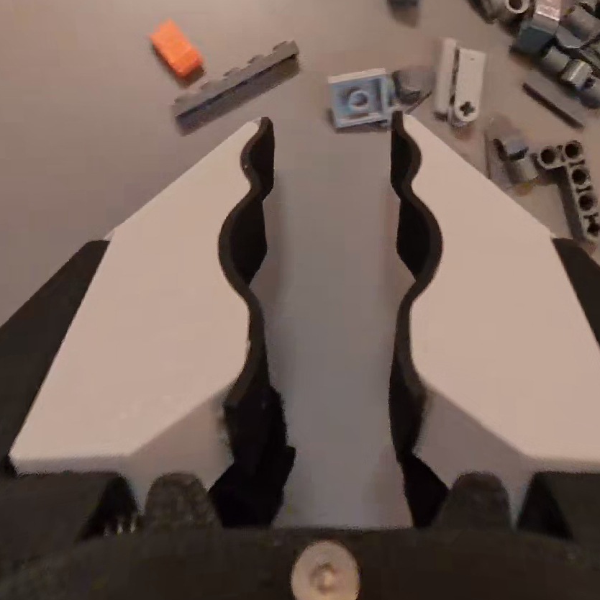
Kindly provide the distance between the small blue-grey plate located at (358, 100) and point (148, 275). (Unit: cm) About 9.9cm
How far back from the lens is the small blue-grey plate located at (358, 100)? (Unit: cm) About 16.0cm
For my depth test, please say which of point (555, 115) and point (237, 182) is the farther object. Point (555, 115)
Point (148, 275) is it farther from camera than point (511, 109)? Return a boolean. False
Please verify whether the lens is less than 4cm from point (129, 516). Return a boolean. False
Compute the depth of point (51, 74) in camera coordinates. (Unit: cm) About 15.9cm
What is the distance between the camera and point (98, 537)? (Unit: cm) About 6.4cm
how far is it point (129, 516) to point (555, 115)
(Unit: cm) About 16.2cm
